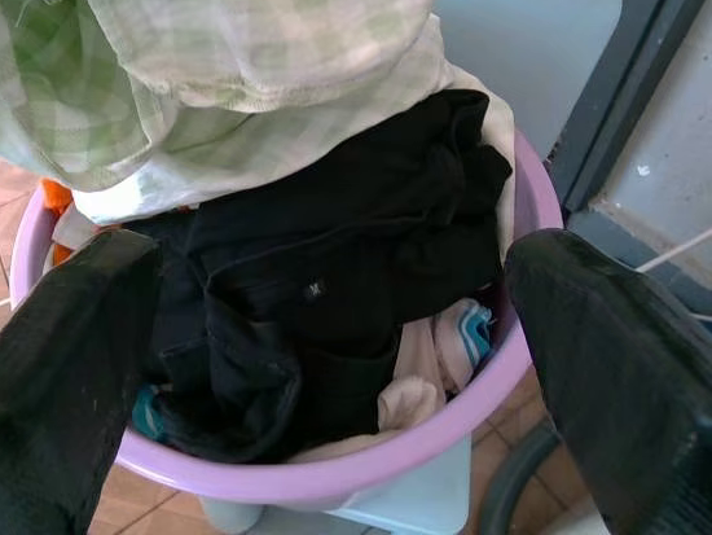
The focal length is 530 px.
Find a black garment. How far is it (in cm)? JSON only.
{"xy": [295, 279], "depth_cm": 26.1}
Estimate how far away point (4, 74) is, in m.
0.167
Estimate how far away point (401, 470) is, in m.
0.229
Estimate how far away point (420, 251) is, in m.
0.280
